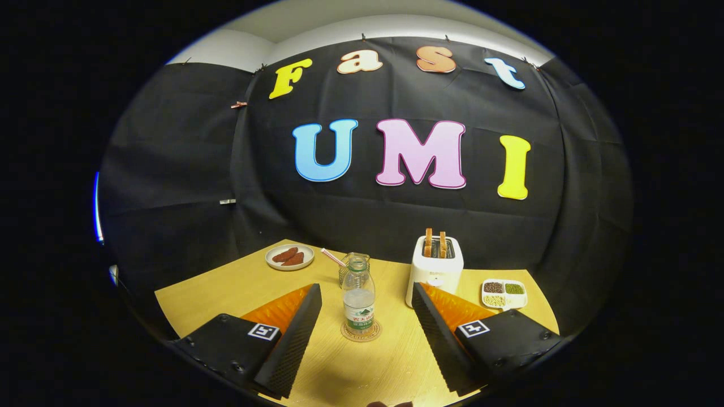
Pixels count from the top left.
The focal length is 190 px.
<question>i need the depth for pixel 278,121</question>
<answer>32.4 in</answer>
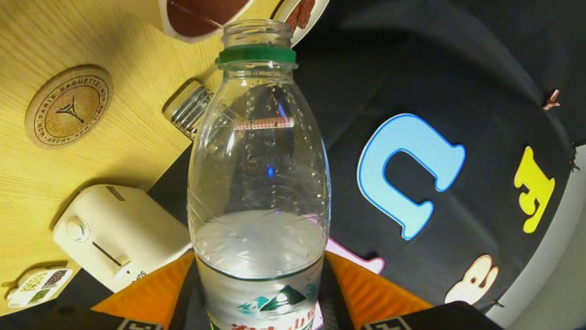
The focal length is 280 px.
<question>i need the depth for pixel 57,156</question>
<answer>8.2 in</answer>
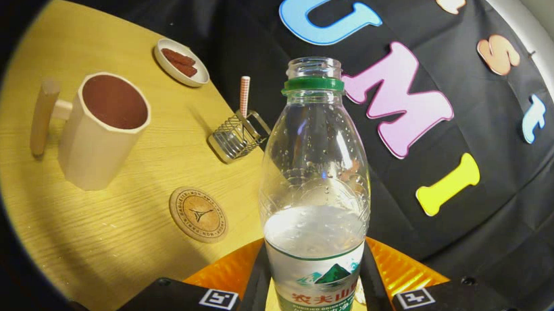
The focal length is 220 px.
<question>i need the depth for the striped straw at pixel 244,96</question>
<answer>15.0 in</answer>
